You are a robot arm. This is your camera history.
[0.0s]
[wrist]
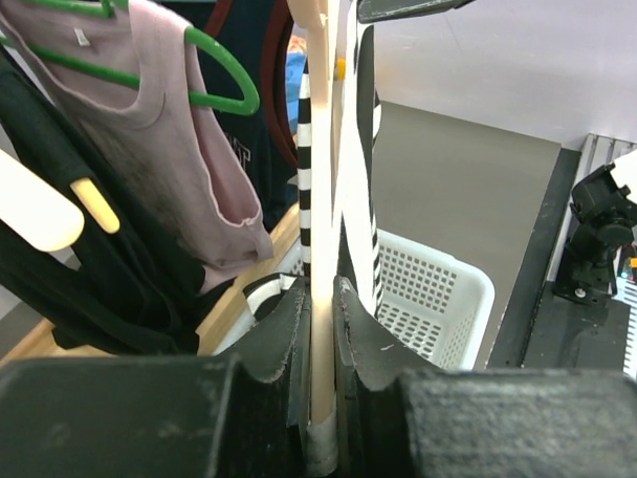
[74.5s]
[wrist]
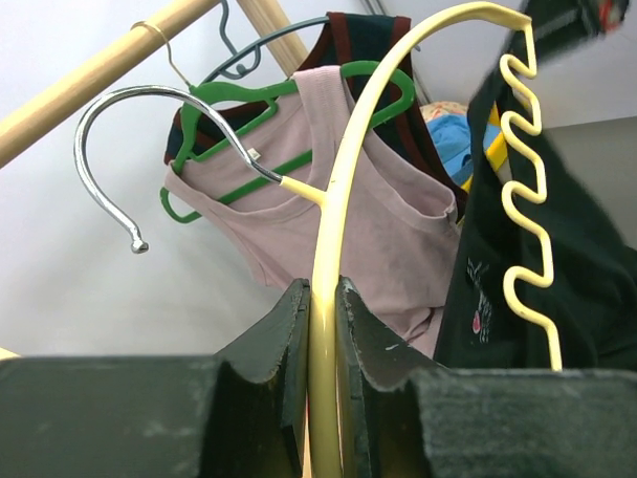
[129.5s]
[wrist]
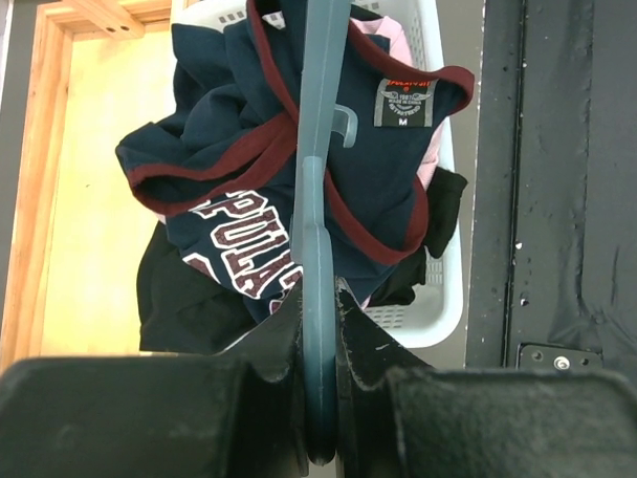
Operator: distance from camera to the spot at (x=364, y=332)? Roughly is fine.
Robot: 4in
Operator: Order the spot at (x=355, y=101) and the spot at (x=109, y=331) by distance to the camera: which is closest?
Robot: The spot at (x=355, y=101)
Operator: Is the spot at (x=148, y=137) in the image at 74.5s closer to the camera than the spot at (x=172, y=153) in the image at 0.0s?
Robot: No
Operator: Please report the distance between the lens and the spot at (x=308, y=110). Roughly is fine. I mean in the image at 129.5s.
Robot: 5in
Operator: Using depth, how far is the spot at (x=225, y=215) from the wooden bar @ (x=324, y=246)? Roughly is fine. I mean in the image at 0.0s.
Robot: 13in
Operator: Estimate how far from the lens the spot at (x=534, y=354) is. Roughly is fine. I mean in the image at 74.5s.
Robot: 8in
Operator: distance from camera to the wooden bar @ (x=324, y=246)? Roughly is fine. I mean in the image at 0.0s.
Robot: 5in
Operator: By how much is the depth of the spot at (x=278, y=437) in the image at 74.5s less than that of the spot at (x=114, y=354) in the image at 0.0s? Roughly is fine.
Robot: 15in
